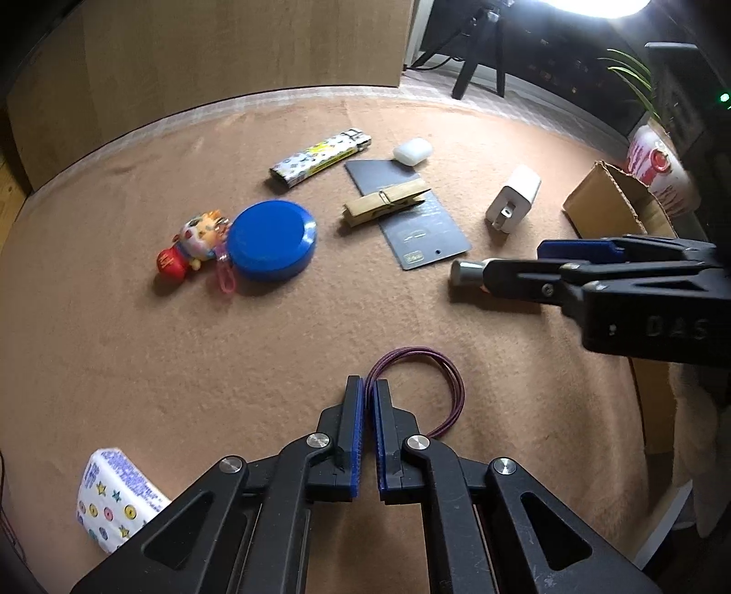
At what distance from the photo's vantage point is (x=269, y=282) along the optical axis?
0.467ft

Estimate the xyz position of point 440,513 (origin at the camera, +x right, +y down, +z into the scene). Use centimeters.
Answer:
(1.7, 4.8, 5.3)

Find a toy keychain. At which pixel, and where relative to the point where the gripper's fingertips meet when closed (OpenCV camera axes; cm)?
[192,244], offset (-9.4, -7.1, -0.3)

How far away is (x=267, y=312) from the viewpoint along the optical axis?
13.6cm

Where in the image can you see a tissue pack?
(117, 501)

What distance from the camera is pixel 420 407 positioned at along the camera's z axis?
12.9cm

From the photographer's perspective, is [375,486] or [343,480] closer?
[343,480]

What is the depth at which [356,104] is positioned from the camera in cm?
22.7

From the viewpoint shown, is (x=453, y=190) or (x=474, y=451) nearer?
(x=474, y=451)

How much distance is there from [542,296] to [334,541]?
0.144 m

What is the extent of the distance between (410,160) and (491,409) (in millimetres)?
177

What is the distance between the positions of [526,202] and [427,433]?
0.500ft

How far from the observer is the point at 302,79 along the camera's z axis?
23.3cm

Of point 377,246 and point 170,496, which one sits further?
point 377,246

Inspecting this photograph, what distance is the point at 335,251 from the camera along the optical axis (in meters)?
0.155

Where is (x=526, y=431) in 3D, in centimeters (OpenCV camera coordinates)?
(8.9, 6.7, 13.0)

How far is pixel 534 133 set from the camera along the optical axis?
0.280 meters

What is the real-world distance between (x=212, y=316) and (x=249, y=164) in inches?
4.76

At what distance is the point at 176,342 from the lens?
0.401 ft
